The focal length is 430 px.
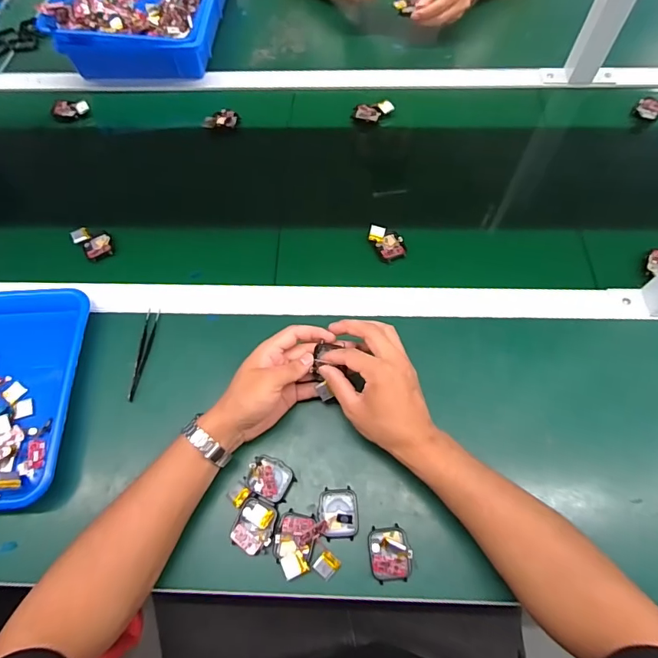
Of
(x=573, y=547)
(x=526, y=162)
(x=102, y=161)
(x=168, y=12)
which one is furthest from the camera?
(x=102, y=161)

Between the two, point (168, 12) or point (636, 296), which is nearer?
point (636, 296)

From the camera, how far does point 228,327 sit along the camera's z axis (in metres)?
0.53

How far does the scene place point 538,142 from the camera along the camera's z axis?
0.81 meters

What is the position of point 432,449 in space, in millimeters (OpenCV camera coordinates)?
(93, 109, 390)

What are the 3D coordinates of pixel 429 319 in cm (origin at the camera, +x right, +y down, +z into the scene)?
(12.0, -1.2, 51.8)

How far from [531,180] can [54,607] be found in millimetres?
942

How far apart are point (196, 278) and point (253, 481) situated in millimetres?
280

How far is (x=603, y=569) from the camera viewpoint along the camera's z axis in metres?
0.34

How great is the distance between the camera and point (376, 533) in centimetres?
42.0

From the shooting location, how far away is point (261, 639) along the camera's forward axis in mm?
525

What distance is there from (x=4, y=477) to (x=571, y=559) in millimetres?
541

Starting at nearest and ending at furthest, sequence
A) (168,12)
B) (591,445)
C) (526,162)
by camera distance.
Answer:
(591,445) → (168,12) → (526,162)

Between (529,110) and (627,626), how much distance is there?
0.71 meters

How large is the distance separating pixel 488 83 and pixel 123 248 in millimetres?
628

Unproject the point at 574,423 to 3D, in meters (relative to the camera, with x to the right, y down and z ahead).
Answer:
(0.267, 0.103, 0.469)

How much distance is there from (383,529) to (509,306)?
11.84 inches

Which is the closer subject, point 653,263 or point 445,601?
point 445,601

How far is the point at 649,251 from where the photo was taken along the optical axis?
1.787 ft

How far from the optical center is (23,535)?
0.43m

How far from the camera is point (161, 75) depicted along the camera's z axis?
72.1 centimetres

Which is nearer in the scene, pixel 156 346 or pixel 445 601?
pixel 445 601

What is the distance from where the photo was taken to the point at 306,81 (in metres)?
0.73
